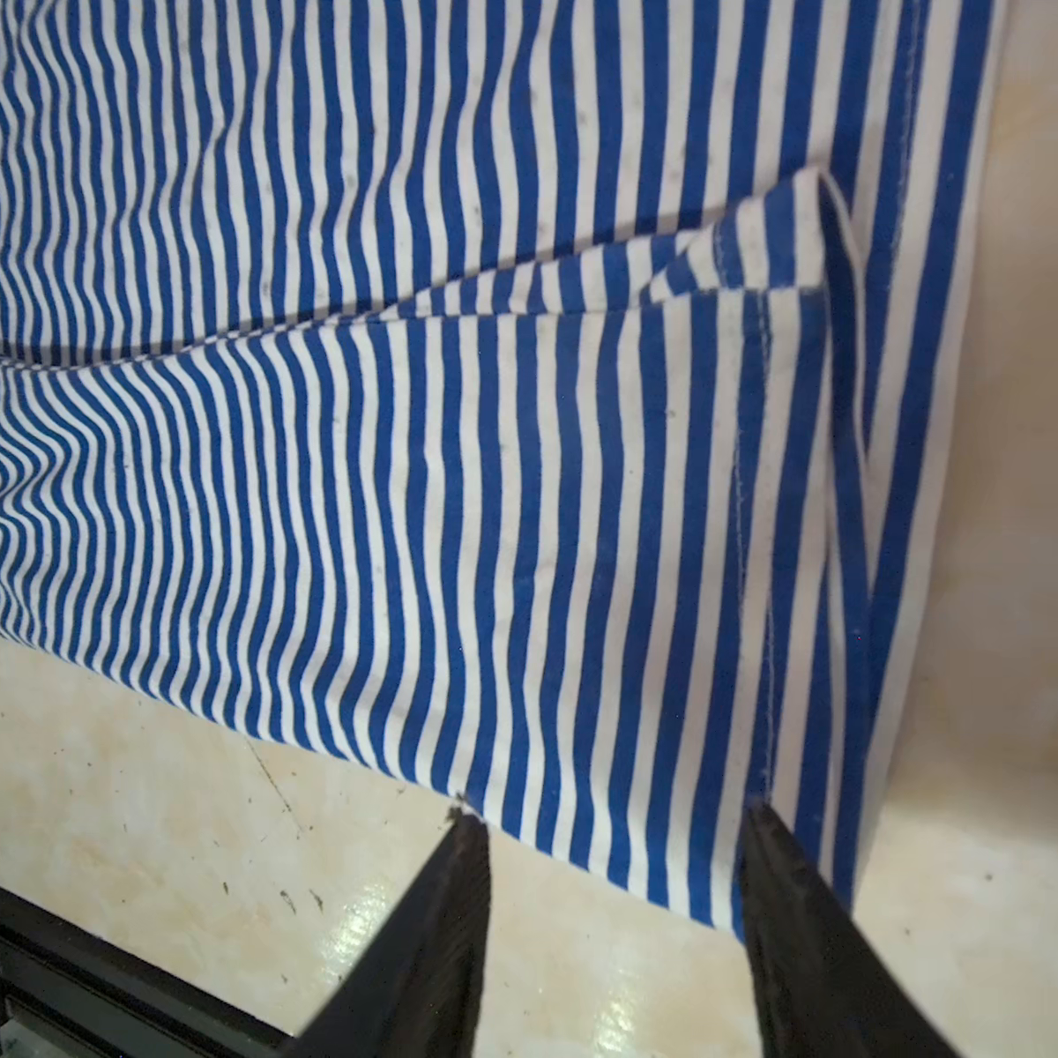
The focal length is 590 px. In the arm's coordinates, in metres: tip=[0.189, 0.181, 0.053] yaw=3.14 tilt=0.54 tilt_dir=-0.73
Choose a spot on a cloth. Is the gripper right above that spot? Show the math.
Cloth: at (415, 372)
Going straight down, the gripper lands at: (679, 729)
Error right in the picture ≈ -0.065 m
Error up in the picture ≈ 0.074 m
Picture right, in the arm's axes = (cos(yaw), sin(yaw)) = (cos(3.14), sin(3.14)) = (-1.000, 0.002)
Picture up, in the arm's axes = (-sin(yaw), cos(yaw)) = (-0.002, -1.000)
Move = error right × picture right + error up × picture up = -0.065 × (-1.000, 0.002) + 0.074 × (-0.002, -1.000) = (0.065, -0.074) m
New position = tip + move = (0.189, 0.181) + (0.065, -0.074) = (0.254, 0.107) m
Distance to move = √(0.065² + (-0.074)²) = 0.098 m
Lined up (within 0.02 m)? 0.098 ≥ 0.02, so no
